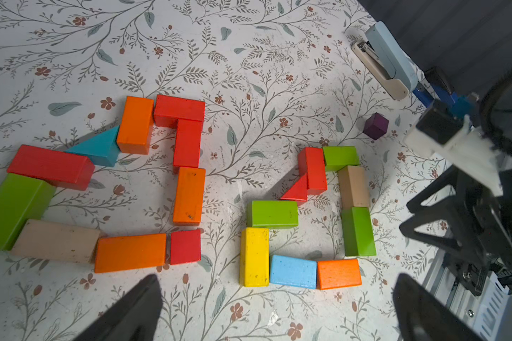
approach-axis distance from fingertips to the blocks located at (187, 196) (centimetres): 16
lateral move to align with the blocks located at (187, 196) (centimetres; count right as positive): -10
